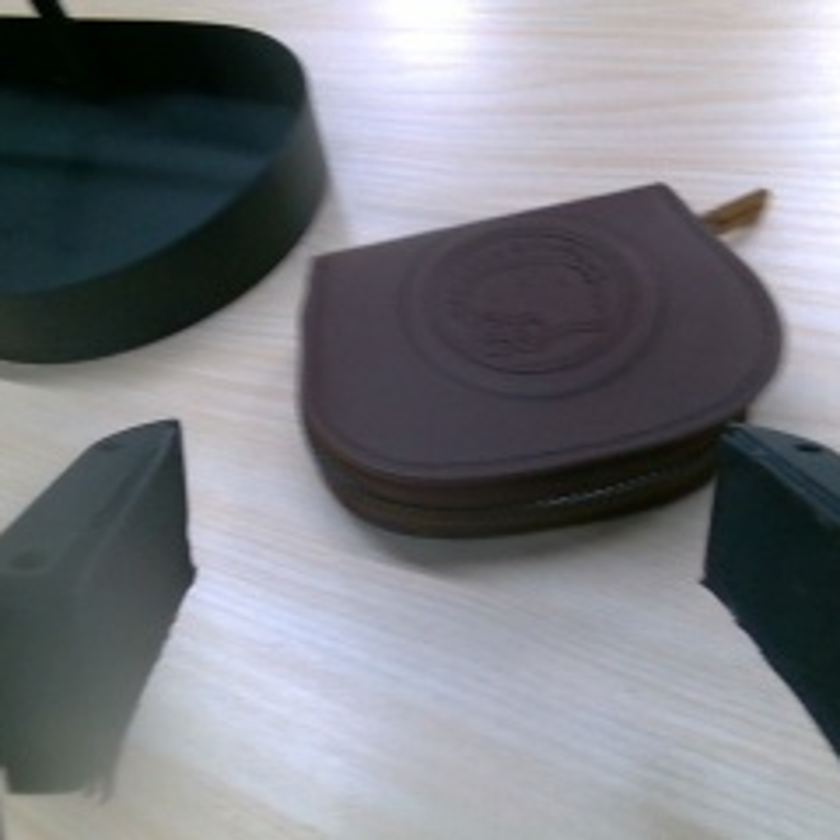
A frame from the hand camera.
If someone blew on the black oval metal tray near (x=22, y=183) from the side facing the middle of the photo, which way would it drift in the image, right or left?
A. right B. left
B
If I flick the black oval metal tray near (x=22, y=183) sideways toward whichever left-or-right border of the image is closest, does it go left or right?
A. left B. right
A
